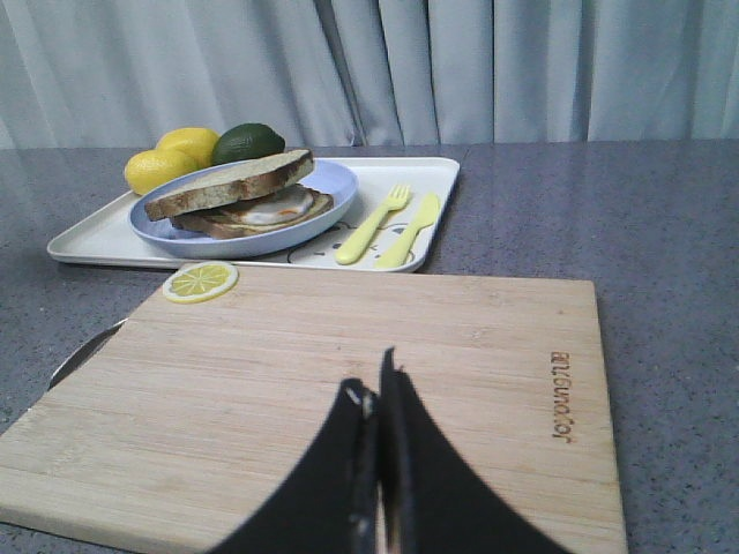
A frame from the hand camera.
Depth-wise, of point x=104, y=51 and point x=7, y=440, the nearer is point x=7, y=440.
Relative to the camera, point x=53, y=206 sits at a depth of 73.3 cm.
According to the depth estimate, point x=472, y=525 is 6.6 cm from the camera.
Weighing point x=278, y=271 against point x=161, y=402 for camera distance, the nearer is point x=161, y=402.
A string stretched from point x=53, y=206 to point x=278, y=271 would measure 44.6 cm.
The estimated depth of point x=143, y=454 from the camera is 29.9 cm.
